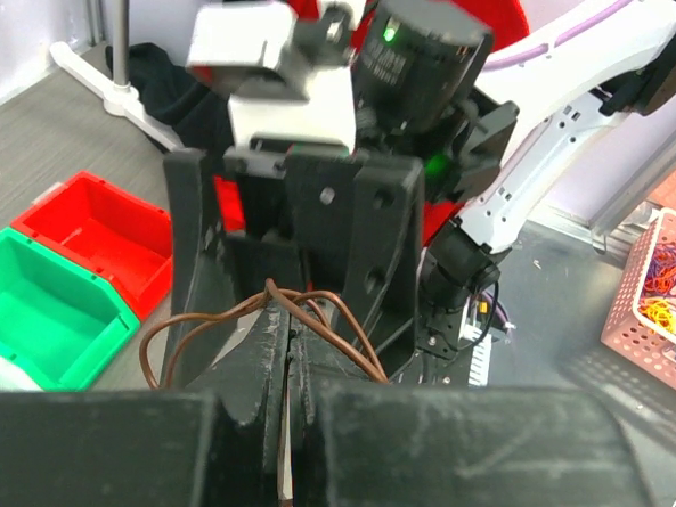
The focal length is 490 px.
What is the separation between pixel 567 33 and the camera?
0.372m

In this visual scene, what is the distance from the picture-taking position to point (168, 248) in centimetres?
62.5

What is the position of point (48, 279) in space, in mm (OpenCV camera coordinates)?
(-336, 31, 541)

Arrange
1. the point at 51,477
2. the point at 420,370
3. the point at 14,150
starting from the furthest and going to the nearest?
the point at 14,150
the point at 420,370
the point at 51,477

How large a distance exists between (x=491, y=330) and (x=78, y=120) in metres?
0.720

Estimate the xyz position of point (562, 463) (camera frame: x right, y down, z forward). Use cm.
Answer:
(1.4, 1.3, 3.3)

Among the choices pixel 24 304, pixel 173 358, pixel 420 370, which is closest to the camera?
pixel 173 358

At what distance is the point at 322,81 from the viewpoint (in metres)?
0.201

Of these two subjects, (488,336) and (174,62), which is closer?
(488,336)

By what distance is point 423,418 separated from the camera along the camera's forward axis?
3.4cm

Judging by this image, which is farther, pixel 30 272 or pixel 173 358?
pixel 30 272

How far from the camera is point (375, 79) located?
252 mm

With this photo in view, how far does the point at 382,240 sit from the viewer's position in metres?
0.195

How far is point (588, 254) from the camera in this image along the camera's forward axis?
2.877 ft

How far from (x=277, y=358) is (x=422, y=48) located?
0.187 meters

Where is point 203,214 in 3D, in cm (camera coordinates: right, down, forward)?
(-6.3, -1.8, 22.5)

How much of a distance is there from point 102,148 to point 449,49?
0.662 m

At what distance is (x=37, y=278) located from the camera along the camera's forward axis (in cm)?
54.9

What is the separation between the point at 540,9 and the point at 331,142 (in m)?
0.643

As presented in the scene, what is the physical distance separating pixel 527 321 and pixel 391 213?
61.9 cm

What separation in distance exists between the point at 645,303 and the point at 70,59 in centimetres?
101.1

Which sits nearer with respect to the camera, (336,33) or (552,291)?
(336,33)

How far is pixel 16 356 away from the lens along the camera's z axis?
438 mm
